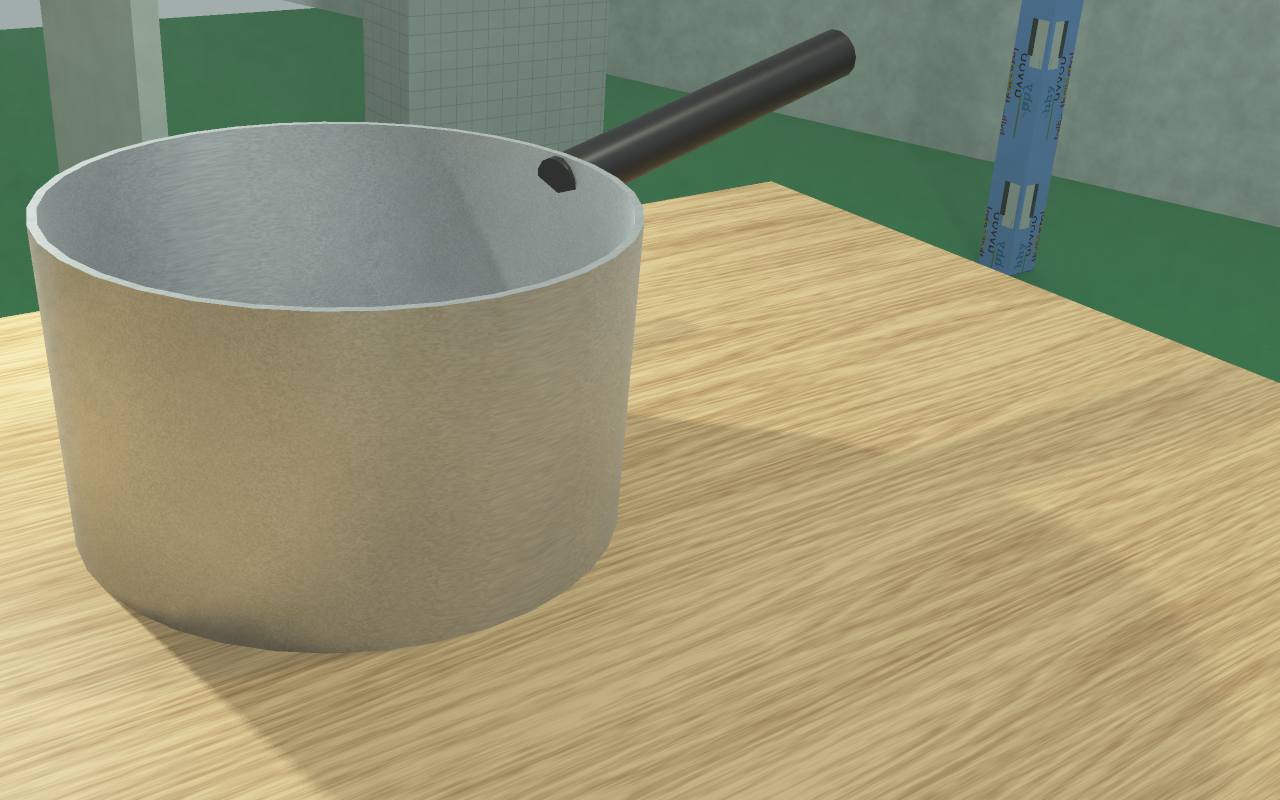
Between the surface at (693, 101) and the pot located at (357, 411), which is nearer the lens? pot located at (357, 411)
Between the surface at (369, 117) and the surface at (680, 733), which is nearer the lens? surface at (680, 733)
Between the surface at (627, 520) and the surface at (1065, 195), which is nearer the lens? surface at (627, 520)
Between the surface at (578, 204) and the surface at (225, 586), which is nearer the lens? surface at (225, 586)
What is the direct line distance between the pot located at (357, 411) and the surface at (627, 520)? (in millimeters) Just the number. 148
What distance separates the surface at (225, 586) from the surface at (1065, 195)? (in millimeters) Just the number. 3321
